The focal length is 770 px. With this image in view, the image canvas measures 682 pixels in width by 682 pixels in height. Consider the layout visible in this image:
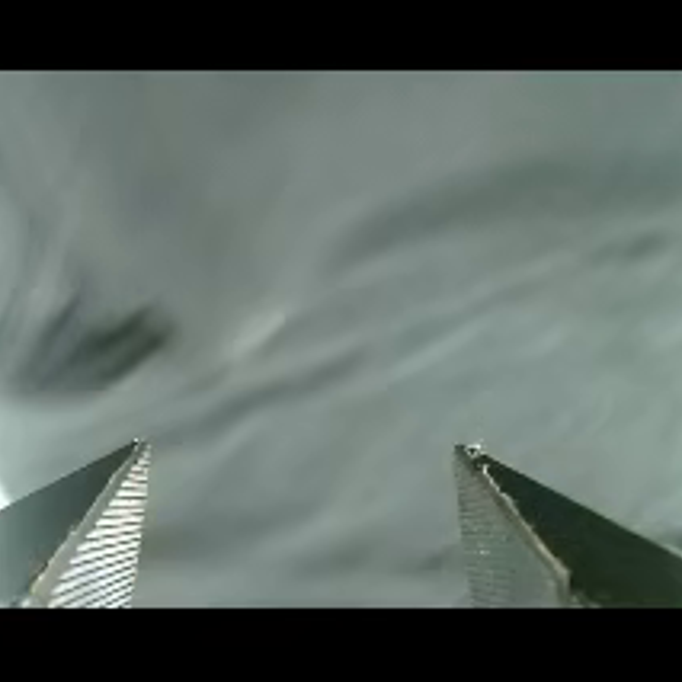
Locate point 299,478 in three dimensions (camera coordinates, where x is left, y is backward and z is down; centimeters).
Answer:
(1.4, -25.2, 4.5)

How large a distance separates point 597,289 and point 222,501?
0.14 m

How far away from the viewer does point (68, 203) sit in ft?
0.57

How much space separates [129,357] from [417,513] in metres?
0.13

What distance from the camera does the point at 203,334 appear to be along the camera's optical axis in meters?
0.21

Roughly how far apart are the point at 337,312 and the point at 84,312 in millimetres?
70

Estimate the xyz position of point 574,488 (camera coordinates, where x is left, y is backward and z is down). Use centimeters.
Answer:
(-9.4, -31.2, 5.9)

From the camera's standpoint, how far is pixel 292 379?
0.23m

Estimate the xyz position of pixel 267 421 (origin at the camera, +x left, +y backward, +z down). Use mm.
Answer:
(22, -233, 24)

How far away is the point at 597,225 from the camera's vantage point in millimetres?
238

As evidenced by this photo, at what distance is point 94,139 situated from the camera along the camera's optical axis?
0.17 metres

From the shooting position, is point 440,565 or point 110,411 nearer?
point 110,411

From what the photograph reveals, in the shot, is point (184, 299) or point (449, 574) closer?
point (184, 299)

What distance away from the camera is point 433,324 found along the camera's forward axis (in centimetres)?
23.6

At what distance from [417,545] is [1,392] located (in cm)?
16.8

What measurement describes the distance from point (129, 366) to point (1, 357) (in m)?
0.03

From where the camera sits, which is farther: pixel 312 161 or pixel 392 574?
pixel 392 574

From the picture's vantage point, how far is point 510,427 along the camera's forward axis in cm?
27.6

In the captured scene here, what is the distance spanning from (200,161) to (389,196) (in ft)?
0.17

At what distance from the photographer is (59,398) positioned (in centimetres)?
20.3

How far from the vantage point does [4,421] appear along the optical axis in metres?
0.20
